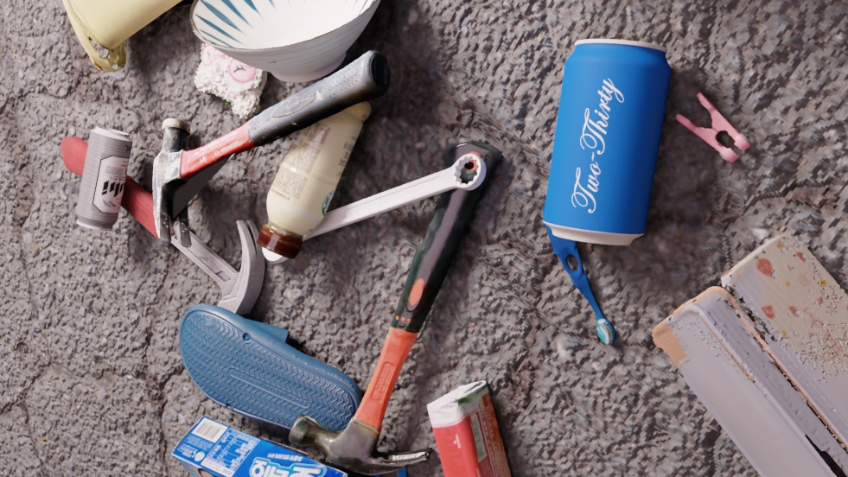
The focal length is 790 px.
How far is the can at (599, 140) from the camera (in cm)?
61.0
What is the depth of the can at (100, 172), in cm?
86.2
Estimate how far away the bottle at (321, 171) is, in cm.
74.1
